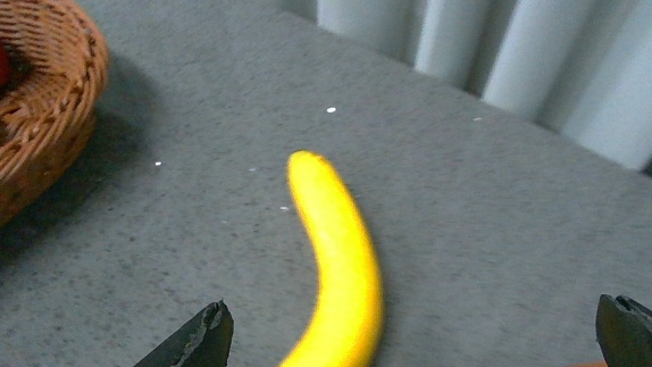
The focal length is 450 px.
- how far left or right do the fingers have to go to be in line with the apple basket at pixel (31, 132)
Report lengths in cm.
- 21.7 cm left
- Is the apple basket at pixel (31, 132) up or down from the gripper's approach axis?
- down
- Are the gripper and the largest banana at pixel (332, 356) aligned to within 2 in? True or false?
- false
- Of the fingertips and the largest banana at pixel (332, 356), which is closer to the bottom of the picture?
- the largest banana at pixel (332, 356)
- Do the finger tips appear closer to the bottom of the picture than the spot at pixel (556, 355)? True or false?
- false
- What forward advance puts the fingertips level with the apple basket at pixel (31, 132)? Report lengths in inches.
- 7.5 in
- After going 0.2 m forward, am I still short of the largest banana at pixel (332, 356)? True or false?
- false
